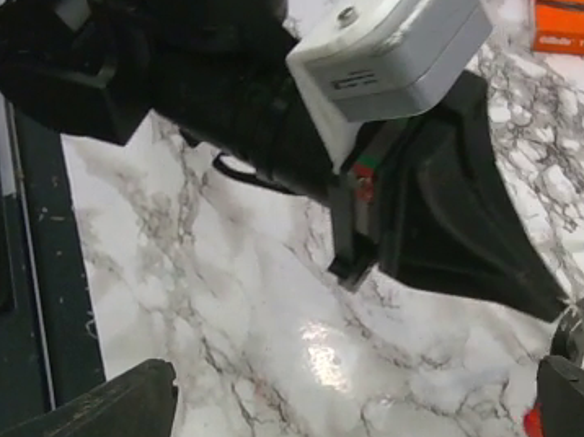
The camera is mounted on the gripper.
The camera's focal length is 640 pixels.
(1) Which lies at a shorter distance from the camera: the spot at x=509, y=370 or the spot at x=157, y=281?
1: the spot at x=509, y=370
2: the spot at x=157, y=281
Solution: 1
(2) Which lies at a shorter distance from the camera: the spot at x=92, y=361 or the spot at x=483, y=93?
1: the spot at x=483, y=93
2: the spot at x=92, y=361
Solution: 1
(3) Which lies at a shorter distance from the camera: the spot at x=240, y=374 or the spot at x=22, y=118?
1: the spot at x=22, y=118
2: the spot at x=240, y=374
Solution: 2
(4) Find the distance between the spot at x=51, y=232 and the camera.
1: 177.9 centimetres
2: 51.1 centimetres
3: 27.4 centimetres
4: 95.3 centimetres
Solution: 2
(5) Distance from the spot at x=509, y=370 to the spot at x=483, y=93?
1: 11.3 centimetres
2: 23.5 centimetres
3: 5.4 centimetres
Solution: 2
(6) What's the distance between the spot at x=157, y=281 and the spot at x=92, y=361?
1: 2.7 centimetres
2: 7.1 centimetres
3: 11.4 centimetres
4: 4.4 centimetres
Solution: 2
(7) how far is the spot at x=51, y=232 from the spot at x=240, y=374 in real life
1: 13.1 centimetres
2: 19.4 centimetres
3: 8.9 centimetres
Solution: 2
